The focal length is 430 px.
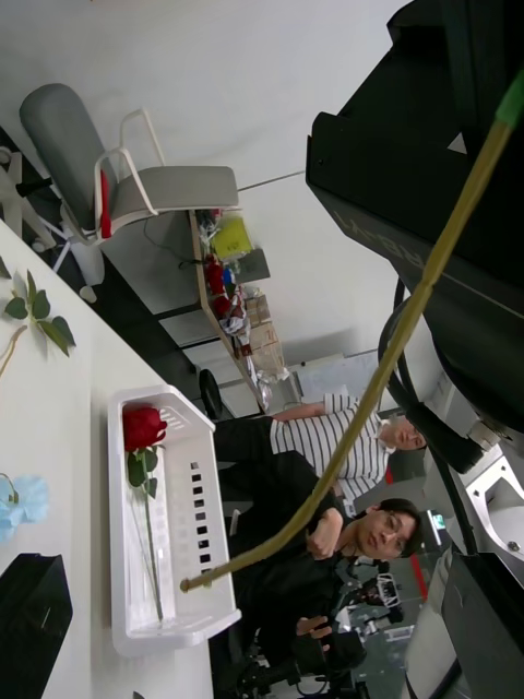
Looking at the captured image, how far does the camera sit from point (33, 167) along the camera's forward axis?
2.063 metres

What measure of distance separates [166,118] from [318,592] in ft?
6.816

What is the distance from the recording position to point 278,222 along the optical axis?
268.9cm

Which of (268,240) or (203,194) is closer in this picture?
(203,194)

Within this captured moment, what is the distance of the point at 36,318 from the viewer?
0.573m

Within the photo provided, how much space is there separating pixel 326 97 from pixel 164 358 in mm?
2170

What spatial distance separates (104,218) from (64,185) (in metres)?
0.167

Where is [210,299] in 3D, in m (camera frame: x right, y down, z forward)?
(-0.244, -0.247, 2.124)

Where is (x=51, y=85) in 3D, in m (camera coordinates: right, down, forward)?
(-0.721, -0.918, 1.469)

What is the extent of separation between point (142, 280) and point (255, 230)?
2.889 ft

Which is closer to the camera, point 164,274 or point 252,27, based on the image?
point 252,27

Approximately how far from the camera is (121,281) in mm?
2941

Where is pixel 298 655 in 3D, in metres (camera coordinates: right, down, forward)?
(0.082, 0.644, 0.890)

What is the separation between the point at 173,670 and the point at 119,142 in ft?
6.350

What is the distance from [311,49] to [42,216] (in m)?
1.458

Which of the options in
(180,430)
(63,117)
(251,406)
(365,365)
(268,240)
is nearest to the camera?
(180,430)

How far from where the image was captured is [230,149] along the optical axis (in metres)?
2.208

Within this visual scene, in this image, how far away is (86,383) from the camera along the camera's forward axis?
0.673 metres

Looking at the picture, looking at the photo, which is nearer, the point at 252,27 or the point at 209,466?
the point at 209,466

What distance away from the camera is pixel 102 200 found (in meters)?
1.475

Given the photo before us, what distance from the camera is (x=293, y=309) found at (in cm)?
352.5

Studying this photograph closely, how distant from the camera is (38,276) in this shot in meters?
0.619

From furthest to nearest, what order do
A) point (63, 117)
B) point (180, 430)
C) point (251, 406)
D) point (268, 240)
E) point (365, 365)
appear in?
point (251, 406)
point (365, 365)
point (268, 240)
point (63, 117)
point (180, 430)
